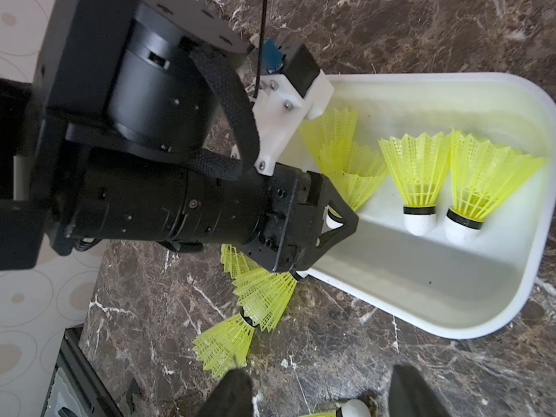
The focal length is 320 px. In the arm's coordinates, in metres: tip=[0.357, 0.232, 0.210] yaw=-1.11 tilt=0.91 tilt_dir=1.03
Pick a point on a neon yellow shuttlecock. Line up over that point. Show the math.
Neon yellow shuttlecock: pixel (417, 158)
Spot straight below the gripper: (444, 337)
Gap right in the image ≈ -0.016 m
Gap up in the image ≈ 0.119 m
Image right, in the arm's axes = (cos(yaw), sin(yaw)) = (cos(-1.11), sin(-1.11)) = (0.445, -0.896)
Image up, in the arm's axes = (-sin(yaw), cos(yaw)) = (0.896, 0.445)
Move = gap right * image right + gap up * image up = -0.016 * (0.445, -0.896) + 0.119 * (0.896, 0.445) = (0.100, 0.067) m
Target = tip + move = (0.357, 0.232) + (0.100, 0.067) = (0.457, 0.299) m
Length of the move = sqrt(0.100^2 + 0.067^2) = 0.120 m
Lined up before moving (within 0.02 m)? 0.120 >= 0.02, so no
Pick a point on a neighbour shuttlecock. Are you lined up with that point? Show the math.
Neighbour shuttlecock: pixel (265, 289)
Spot straight below the gripper: (444, 337)
Gap right in the image ≈ -0.178 m
Gap up in the image ≈ 0.026 m
Image right, in the arm's axes = (cos(yaw), sin(yaw)) = (cos(-1.11), sin(-1.11)) = (0.445, -0.896)
Image up, in the arm's axes = (-sin(yaw), cos(yaw)) = (0.896, 0.445)
Move = gap right * image right + gap up * image up = -0.178 * (0.445, -0.896) + 0.026 * (0.896, 0.445) = (-0.056, 0.171) m
Target = tip + move = (0.357, 0.232) + (-0.056, 0.171) = (0.301, 0.403) m
Length of the move = sqrt((-0.056)^2 + 0.171^2) = 0.180 m
Lined up (within 0.02 m)? 0.180 >= 0.02, so no
